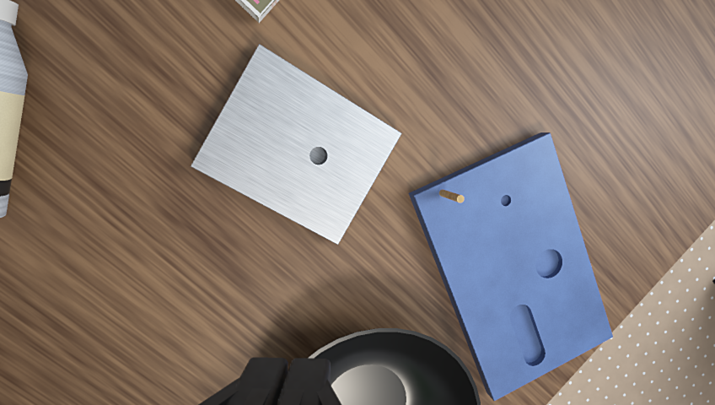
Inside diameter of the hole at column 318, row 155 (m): 0.014
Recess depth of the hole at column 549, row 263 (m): 0.006
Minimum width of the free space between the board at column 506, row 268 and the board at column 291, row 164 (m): 0.035
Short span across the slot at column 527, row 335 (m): 0.022
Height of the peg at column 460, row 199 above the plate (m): 0.036
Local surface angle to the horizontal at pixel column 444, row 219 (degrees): 0
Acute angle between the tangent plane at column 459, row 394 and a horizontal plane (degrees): 56
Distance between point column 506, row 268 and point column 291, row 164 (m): 0.208
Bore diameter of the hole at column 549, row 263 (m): 0.027
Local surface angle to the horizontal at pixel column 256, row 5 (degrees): 0
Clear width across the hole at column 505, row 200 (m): 0.010
